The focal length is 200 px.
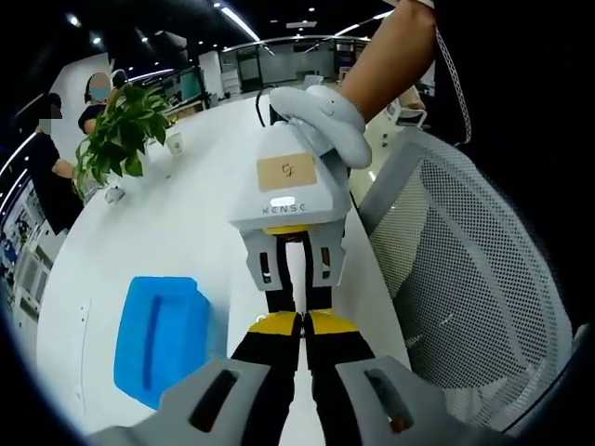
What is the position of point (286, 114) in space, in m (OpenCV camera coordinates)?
(-0.007, -0.053, 0.085)

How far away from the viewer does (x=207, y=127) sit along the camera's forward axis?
0.822m

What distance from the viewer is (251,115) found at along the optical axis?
0.846 m

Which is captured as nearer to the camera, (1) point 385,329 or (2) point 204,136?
(1) point 385,329

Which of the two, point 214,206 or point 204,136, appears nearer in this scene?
point 214,206

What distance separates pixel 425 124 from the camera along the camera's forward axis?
157.6 centimetres

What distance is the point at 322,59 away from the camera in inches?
172.38

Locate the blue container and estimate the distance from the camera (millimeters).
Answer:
(163, 338), 181 millimeters

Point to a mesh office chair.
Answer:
(465,280)

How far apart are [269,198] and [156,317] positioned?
274 mm

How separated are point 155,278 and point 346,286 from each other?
0.245m

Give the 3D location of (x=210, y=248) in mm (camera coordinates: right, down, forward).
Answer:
(-146, 41, 291)

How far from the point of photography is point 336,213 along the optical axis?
0.084 m

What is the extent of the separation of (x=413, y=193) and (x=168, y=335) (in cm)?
39.4

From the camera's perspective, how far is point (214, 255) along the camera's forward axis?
0.280 m

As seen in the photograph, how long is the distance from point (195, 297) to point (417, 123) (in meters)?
2.229

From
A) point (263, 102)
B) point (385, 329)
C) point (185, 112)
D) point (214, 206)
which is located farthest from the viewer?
point (185, 112)

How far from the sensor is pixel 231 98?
188.88 inches

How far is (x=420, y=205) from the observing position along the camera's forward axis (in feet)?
0.802
